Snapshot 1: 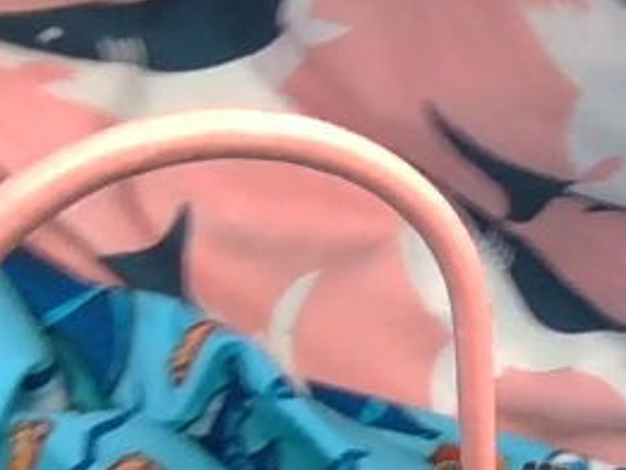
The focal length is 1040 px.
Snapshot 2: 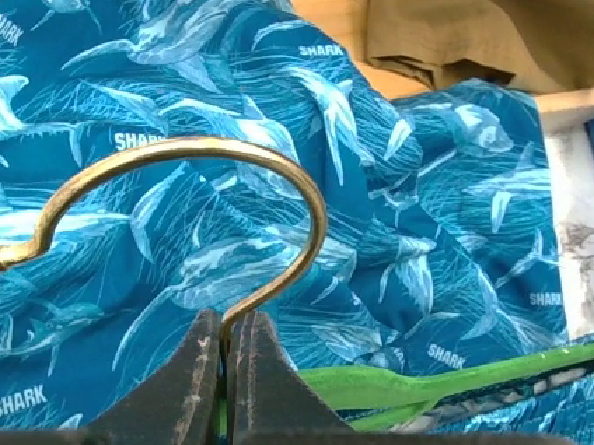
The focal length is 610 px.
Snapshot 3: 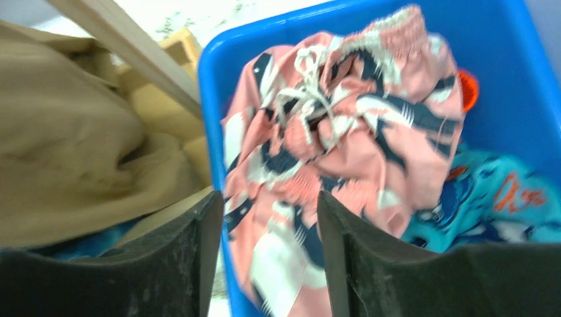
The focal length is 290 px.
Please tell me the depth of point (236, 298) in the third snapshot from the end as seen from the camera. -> 331mm
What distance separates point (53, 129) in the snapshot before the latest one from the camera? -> 267mm
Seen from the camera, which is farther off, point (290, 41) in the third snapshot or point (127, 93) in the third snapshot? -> Point (127, 93) in the third snapshot
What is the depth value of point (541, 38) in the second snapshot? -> 477mm
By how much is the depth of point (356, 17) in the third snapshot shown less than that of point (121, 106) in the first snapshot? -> 49mm
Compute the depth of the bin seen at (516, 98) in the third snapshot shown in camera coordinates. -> 257mm
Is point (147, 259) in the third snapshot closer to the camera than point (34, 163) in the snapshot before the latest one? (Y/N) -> Y
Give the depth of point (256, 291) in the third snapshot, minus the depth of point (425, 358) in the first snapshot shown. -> -106mm
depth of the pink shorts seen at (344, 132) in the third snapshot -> 252mm
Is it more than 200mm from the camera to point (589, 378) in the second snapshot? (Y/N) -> Y
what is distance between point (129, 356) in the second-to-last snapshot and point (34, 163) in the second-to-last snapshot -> 96mm
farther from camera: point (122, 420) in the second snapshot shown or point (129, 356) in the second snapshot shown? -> Point (129, 356) in the second snapshot shown
